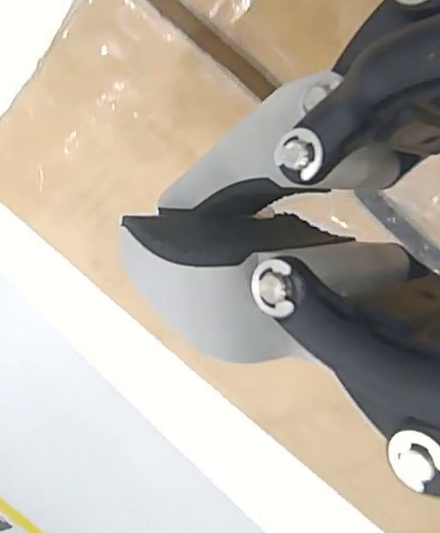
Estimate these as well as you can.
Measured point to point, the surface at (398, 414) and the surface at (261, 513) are 22.4 inches apart.
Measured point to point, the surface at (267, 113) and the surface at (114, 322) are 15.6 inches apart.
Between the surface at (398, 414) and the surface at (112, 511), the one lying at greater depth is the surface at (112, 511).
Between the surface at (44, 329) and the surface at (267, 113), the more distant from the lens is the surface at (44, 329).
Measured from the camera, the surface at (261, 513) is 23.3 inches away.
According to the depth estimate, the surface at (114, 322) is 18.5 inches from the camera.
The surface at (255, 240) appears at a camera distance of 4.3 inches.
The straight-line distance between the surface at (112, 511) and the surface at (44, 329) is 33.3 inches.
